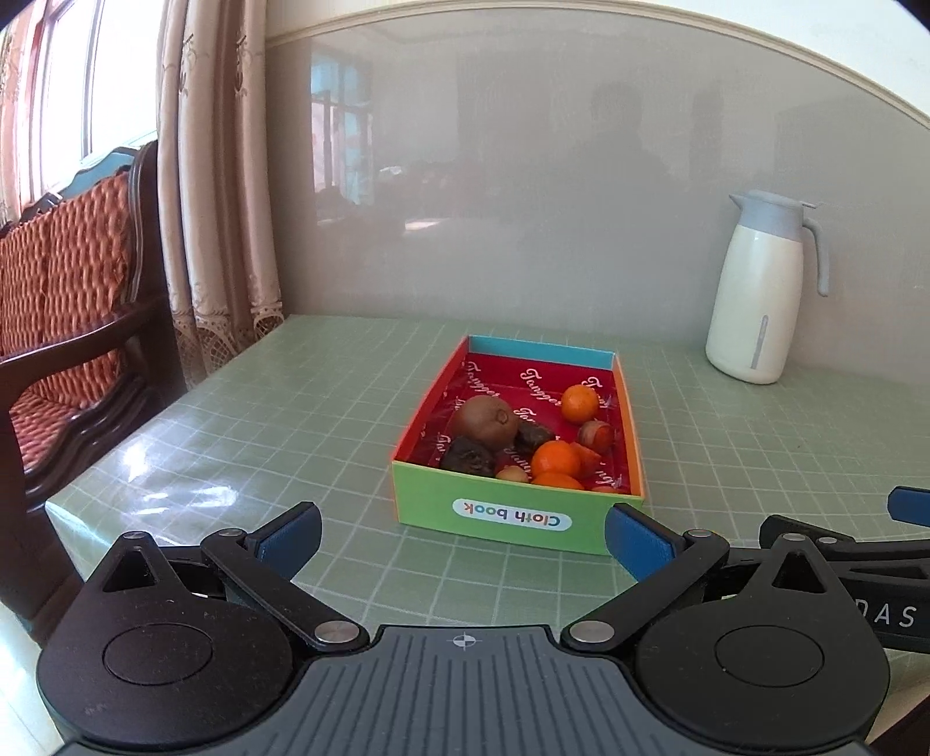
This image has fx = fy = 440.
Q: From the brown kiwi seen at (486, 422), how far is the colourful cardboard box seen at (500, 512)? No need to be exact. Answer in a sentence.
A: The brown kiwi seen at (486, 422) and the colourful cardboard box seen at (500, 512) sit about 85 millimetres from each other.
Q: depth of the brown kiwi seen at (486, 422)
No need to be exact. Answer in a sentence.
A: The camera's distance to the brown kiwi seen at (486, 422) comes out to 333 millimetres.
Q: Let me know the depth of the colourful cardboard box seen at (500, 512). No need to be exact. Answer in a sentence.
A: The range from the camera to the colourful cardboard box seen at (500, 512) is 268 millimetres.
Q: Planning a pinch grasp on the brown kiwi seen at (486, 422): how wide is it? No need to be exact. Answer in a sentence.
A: A gripper closing on the brown kiwi seen at (486, 422) needs an opening of about 49 millimetres.
